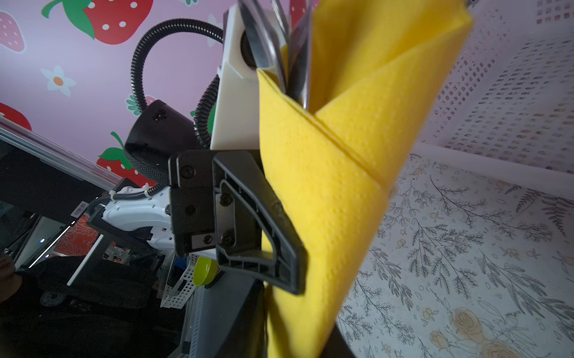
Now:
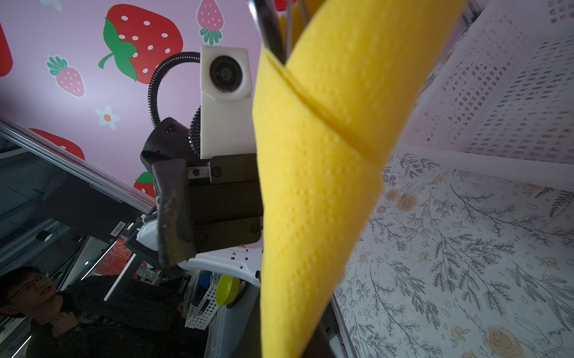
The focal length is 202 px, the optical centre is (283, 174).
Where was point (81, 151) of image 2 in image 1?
[26, 119]
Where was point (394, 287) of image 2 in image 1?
[373, 271]
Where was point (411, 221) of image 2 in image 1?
[391, 209]
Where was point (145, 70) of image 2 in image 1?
[106, 26]
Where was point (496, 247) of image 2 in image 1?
[467, 237]
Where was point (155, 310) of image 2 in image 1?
[126, 290]
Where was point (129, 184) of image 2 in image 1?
[91, 161]
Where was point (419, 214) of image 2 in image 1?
[399, 204]
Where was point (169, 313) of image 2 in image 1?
[142, 294]
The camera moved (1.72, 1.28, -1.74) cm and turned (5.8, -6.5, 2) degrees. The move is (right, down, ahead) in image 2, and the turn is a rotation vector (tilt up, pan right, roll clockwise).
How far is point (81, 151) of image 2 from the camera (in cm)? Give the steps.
Match in image 1: (26, 119)
Lens distortion: small
With the camera's turn undone = (26, 119) rotated by (-5.8, 6.5, -2) degrees = (81, 153)
Shift in y = 153 - 151 = 2 px, too small to triangulate
Estimated depth ≈ 60.0 cm
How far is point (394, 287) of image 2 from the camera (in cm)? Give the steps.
Match in image 1: (373, 271)
Lens distortion: small, but non-square pixels can throw off triangulation
Estimated depth ≈ 33.9 cm
